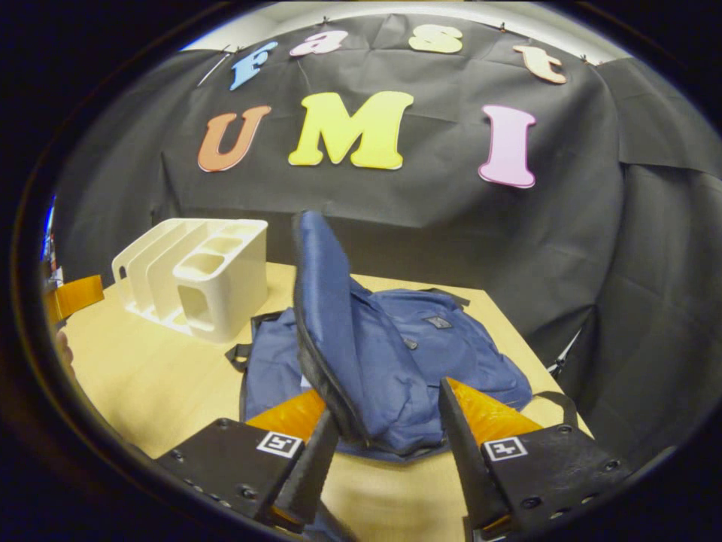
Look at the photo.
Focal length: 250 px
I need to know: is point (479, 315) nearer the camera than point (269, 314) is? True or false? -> False
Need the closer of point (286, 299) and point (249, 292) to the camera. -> Point (249, 292)
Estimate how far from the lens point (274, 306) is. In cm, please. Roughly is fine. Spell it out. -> Fifty-three centimetres
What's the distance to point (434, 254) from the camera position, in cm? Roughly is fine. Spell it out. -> Sixty-six centimetres
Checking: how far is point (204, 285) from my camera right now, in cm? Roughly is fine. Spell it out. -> Thirty-two centimetres
